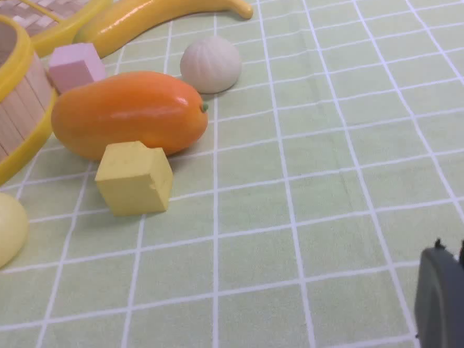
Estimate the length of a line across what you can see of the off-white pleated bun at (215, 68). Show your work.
True size ≈ 5.0 cm
Edges: (187, 47), (236, 83)
Size in the image = √((236 - 187)² + (83 - 47)²) = 61 px
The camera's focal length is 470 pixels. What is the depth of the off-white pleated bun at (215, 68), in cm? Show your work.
Depth = focal length × true size / size in the image = 470 × 5.0 / 61 = 38.5 cm
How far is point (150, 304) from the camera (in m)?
0.28
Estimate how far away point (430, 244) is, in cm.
27.3
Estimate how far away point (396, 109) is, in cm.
36.2
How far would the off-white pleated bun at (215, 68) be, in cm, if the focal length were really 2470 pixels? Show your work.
Depth = focal length × true size / size in the image = 2470 × 5.0 / 61 = 202.5 cm
